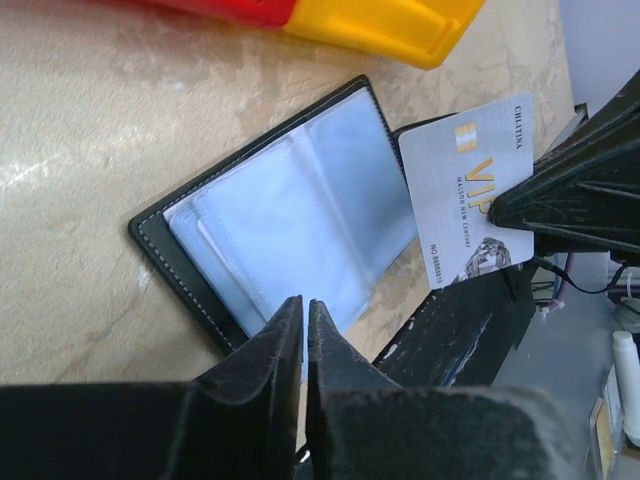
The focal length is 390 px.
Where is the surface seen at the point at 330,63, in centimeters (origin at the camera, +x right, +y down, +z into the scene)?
(0.2, -9.8, 21.1)

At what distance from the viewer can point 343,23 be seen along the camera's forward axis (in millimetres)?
166

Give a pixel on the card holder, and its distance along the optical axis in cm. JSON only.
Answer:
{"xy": [291, 210], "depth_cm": 18.0}

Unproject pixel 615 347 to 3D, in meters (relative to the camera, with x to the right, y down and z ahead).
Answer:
(0.478, 0.172, 0.637)

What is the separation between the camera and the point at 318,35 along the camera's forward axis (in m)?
0.17

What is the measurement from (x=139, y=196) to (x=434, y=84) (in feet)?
0.76

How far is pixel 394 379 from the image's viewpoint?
240mm

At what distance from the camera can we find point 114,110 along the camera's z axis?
0.446 feet

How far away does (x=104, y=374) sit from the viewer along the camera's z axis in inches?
5.18

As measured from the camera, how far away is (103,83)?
13.4 centimetres

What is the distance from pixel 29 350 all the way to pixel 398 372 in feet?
0.63

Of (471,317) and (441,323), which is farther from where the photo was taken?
(471,317)

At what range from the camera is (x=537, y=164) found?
0.553ft

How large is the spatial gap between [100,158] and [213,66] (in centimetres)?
6.2

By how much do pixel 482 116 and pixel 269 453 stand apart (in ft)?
0.46

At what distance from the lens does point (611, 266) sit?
0.65 meters

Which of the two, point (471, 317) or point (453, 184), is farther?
point (471, 317)

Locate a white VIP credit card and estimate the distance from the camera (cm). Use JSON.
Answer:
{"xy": [471, 190], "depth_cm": 16.7}

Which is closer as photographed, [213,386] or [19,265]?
[213,386]
